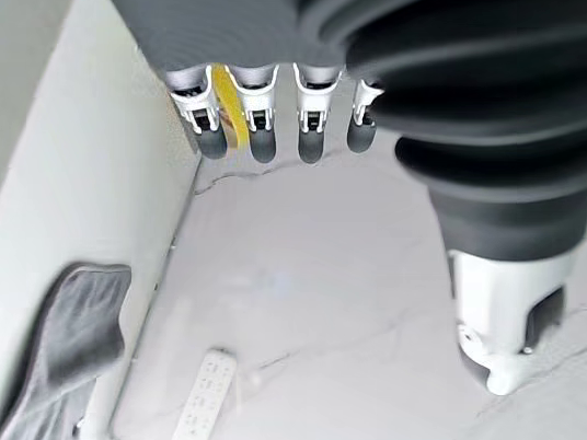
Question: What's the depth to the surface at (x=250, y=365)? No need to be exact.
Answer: About 0.73 metres.

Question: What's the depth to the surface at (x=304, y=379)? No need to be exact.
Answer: About 0.74 metres.

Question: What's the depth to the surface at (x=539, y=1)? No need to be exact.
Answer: About 0.08 metres.

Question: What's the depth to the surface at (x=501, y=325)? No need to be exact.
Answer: About 0.21 metres.

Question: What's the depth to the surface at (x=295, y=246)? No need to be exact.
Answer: About 0.75 metres.

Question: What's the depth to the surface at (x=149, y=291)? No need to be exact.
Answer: About 0.63 metres.

